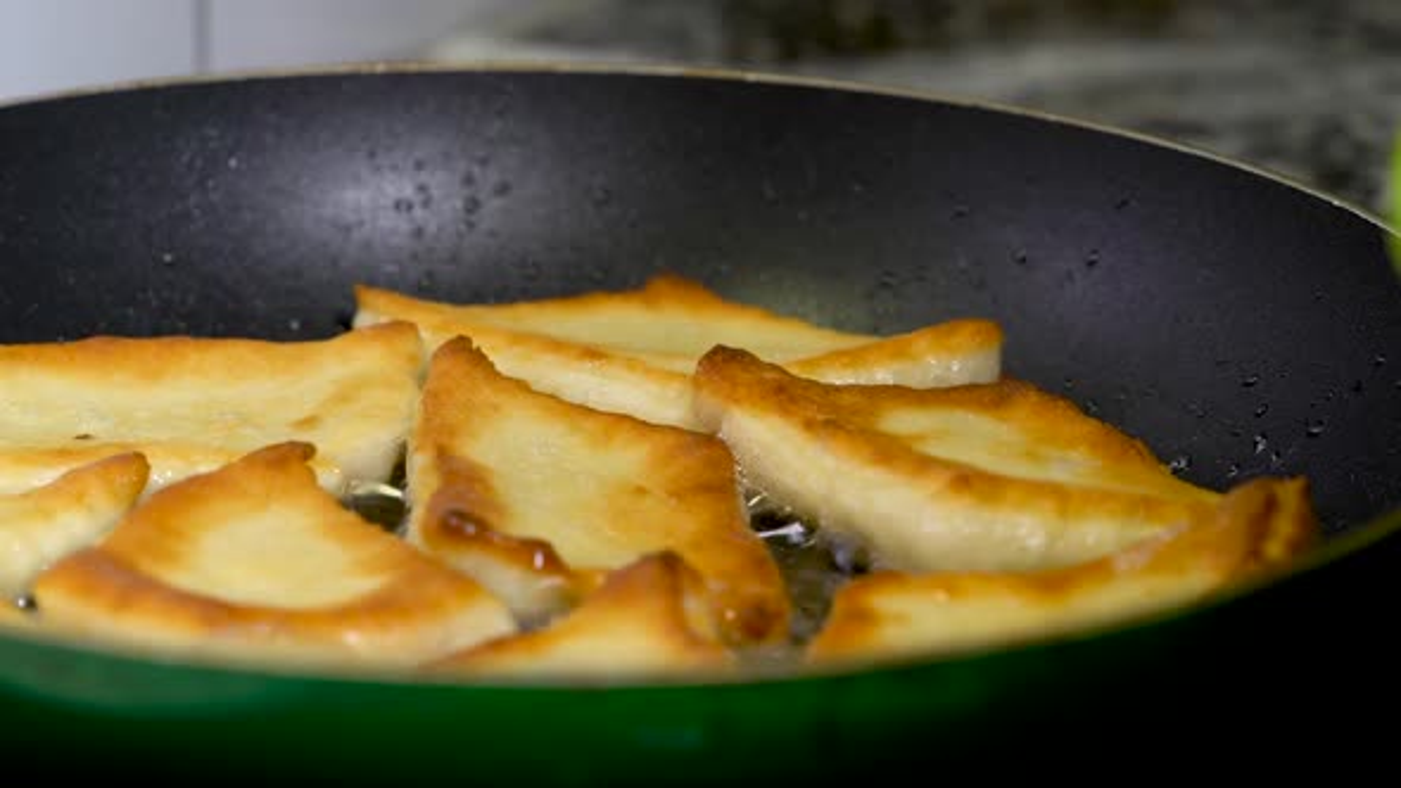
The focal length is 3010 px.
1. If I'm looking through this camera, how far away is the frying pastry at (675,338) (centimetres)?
Approx. 50.9cm
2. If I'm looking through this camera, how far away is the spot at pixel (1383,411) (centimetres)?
Approx. 45.6cm
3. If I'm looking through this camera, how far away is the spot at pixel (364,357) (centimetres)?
Approx. 48.3cm
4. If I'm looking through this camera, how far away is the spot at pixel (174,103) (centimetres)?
Approx. 53.5cm
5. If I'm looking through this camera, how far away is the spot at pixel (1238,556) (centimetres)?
Approx. 39.7cm
